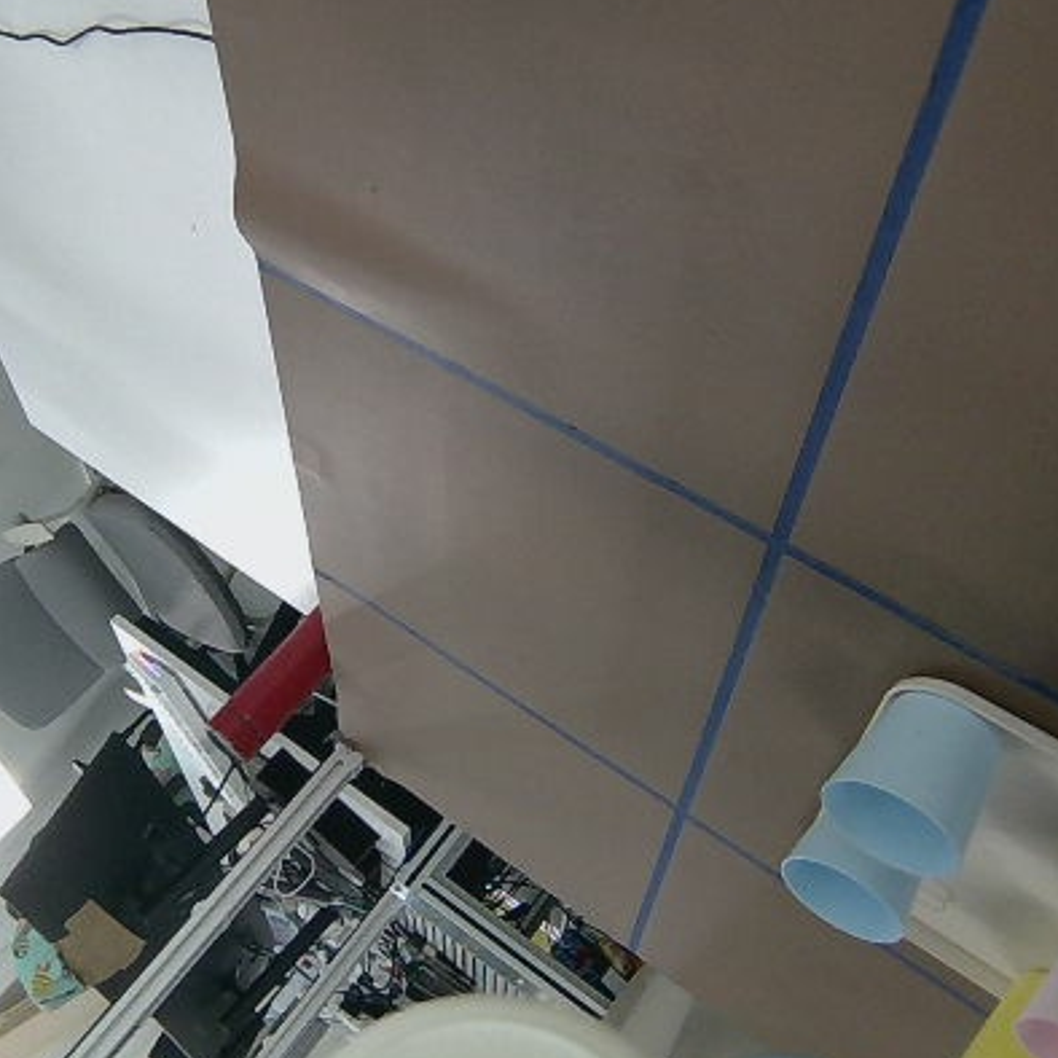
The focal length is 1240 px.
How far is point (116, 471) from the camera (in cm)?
168.4
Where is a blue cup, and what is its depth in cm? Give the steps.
Position in the image: (906, 796)
Endpoints: (879, 857), (943, 698)
Size in pixels = √((943 − 879)² + (857 − 698)²) = 171 px
Real size ≈ 9.7 cm
Distance from the camera = focal length × real size ÷ size in pixels = 1240 × 9.7 ÷ 171 = 70.3 cm
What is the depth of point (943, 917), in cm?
86.0
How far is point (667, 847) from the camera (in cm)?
108.8
